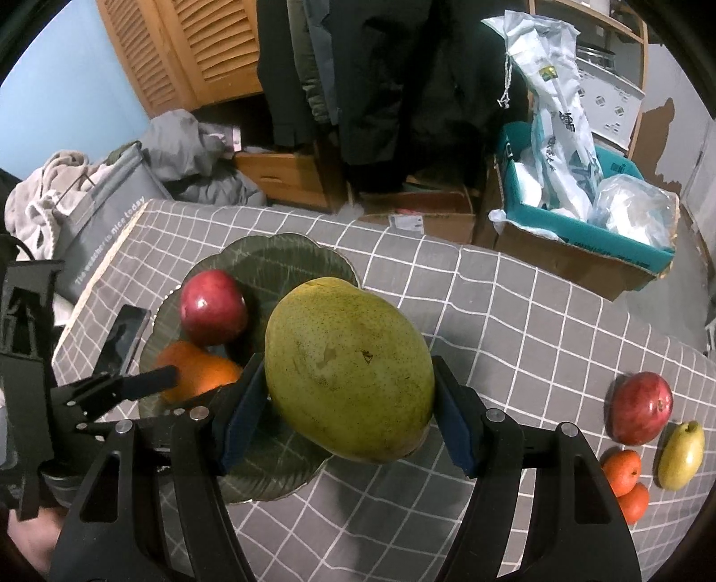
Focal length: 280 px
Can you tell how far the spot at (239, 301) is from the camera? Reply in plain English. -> It's 24.6cm away.
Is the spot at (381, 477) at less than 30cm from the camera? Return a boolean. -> true
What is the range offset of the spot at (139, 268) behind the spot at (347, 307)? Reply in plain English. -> The spot at (139, 268) is farther by 27.0cm.
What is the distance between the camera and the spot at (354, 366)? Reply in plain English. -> The camera is 8.2cm from the spot at (354, 366).
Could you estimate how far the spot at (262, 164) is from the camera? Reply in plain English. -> About 77.9cm from the camera.
